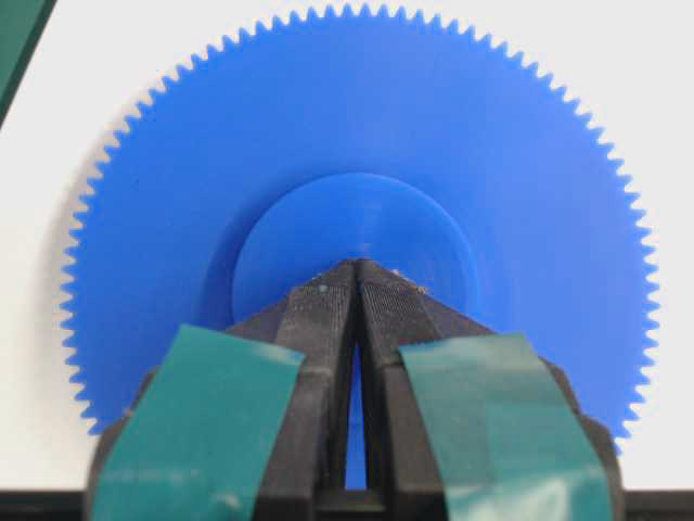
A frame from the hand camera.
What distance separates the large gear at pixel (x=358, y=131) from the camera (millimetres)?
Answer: Maybe 173 mm.
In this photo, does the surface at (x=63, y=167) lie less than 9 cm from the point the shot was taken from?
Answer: No
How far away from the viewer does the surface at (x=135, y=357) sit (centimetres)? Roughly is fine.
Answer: I'd estimate 17 cm.
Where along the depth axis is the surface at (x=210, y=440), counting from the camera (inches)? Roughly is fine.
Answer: It's 3 in away.
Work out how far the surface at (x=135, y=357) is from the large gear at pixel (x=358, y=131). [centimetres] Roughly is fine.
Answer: Around 8 cm, point to point.
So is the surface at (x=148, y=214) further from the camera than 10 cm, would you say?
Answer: Yes
